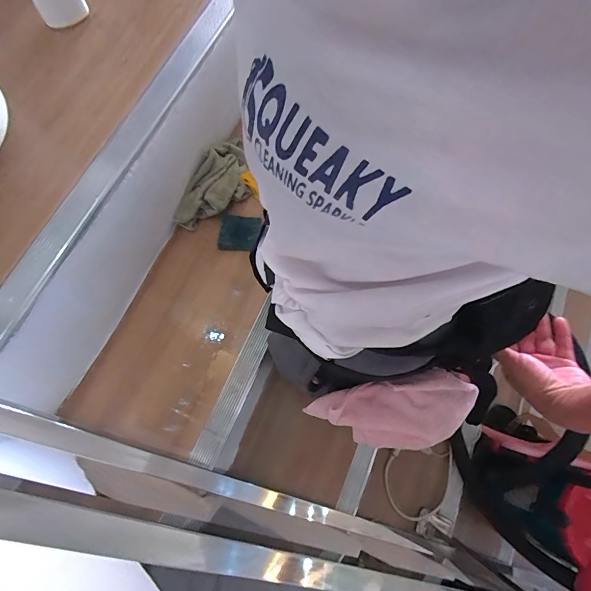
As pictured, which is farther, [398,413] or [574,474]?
[574,474]

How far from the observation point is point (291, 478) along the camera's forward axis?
716 millimetres

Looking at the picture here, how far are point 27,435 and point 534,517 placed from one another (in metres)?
1.011

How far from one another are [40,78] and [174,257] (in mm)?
326

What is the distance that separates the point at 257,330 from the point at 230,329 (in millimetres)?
50

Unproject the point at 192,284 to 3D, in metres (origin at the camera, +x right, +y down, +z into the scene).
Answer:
(-0.193, -0.020, 0.660)

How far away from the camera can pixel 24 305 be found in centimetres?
43.5

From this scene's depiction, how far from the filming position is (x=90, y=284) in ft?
1.726

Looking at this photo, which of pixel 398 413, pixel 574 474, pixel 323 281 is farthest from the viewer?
pixel 574 474

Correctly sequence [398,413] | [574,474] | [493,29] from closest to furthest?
[493,29] < [398,413] < [574,474]

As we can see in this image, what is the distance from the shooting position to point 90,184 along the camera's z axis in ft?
1.578

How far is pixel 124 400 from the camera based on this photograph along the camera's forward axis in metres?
0.593

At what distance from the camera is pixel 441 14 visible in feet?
0.333

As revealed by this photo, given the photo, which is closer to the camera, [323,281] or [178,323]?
[323,281]

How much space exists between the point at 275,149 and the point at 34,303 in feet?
1.418

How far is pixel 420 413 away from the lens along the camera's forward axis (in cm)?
42.3

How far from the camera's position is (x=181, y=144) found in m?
0.604

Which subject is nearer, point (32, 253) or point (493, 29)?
point (493, 29)

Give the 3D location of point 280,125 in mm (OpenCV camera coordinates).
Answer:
(-7, -74, 154)

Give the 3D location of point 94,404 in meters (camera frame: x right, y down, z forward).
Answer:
(-0.328, 0.178, 0.580)

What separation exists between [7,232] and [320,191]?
501 millimetres

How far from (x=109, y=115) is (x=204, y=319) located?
0.348 meters

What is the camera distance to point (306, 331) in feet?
1.153
